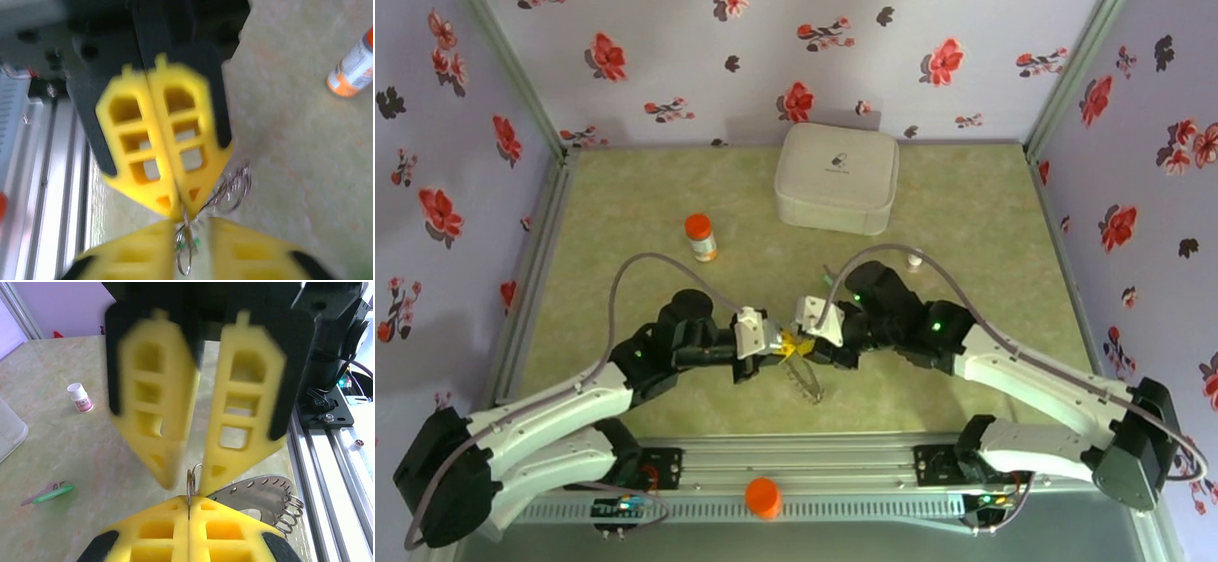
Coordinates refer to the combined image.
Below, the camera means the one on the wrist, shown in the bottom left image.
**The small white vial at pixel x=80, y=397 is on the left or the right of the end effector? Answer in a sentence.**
Horizontally, the small white vial at pixel x=80, y=397 is offset from the gripper to the left.

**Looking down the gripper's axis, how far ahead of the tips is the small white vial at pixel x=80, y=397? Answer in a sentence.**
Projected onto the approach axis, the distance from the fingertips to the small white vial at pixel x=80, y=397 comes to 30.1 cm.

